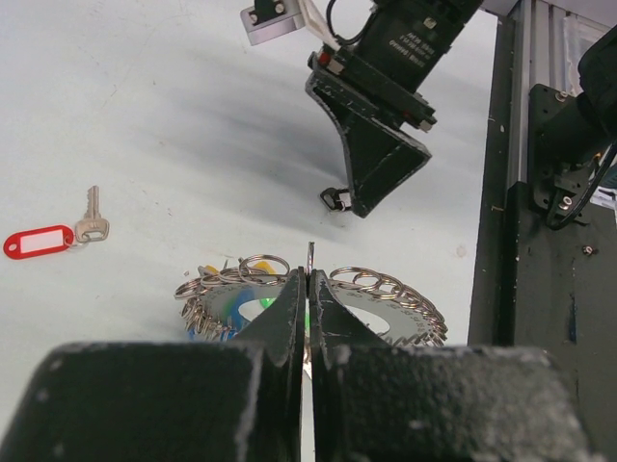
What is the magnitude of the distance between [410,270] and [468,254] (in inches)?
2.65

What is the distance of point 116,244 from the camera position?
307 millimetres

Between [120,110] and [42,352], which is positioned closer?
[42,352]

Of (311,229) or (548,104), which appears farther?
(548,104)

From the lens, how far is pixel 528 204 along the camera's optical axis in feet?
1.331

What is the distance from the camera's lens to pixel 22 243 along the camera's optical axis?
29.2 centimetres

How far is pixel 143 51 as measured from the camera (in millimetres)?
399

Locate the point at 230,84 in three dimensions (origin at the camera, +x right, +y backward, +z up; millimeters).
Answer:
(-87, -402, 161)

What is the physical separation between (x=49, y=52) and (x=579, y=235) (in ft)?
1.914

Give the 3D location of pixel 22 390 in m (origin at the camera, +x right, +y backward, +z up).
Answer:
(-0.196, -0.253, -0.106)

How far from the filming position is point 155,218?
0.324 metres

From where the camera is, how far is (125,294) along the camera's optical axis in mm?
292

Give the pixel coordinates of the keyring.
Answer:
(384, 292)

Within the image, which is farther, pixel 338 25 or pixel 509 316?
pixel 338 25

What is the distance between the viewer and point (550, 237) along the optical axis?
1.290 feet

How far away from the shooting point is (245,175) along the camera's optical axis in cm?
35.8

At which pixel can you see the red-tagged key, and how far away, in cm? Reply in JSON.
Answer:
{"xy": [40, 241], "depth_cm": 29.5}

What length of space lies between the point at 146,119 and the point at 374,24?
238 mm

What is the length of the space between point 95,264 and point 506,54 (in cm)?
58.7
